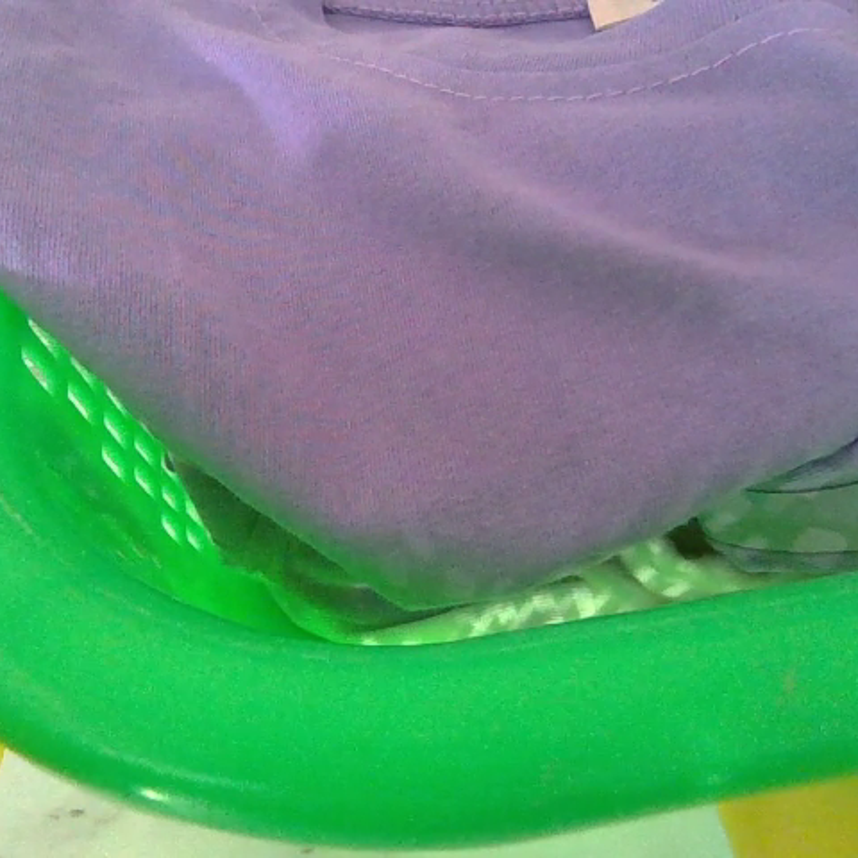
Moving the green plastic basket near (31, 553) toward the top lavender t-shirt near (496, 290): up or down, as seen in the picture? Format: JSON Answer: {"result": "up"}
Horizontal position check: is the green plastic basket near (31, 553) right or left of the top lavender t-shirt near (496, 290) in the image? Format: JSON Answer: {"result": "left"}
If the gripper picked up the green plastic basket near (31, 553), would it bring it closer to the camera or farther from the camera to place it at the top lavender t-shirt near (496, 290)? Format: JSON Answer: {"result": "farther"}
